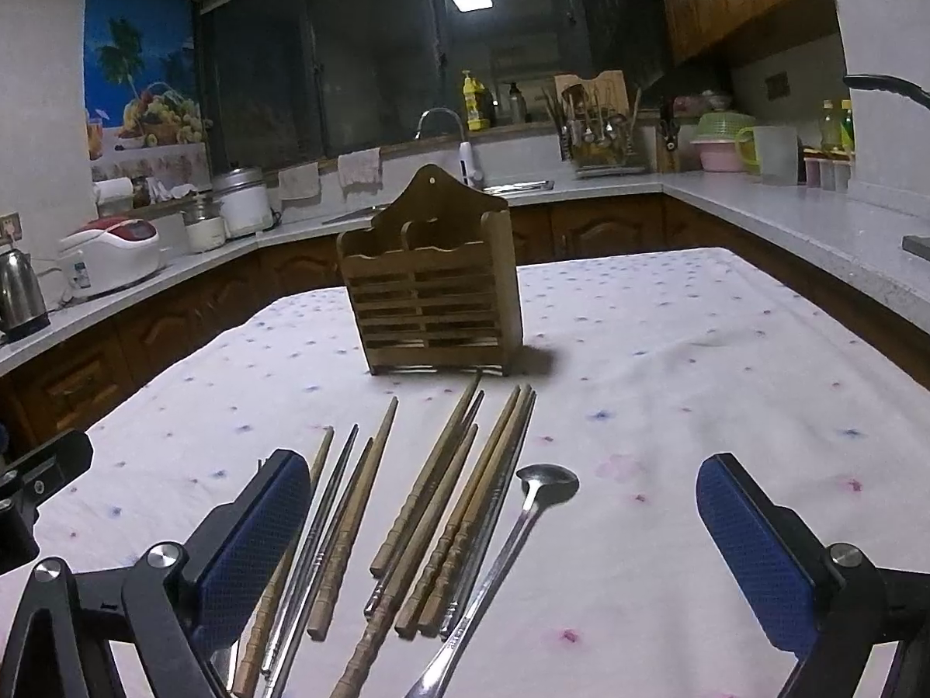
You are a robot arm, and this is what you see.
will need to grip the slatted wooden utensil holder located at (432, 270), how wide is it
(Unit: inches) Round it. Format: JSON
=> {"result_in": 6}
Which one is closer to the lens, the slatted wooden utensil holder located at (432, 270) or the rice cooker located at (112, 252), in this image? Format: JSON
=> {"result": "slatted wooden utensil holder"}
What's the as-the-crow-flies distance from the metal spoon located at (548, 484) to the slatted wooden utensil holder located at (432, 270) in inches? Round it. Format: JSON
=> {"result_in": 8}
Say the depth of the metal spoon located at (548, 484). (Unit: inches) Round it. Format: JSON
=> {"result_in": 10}
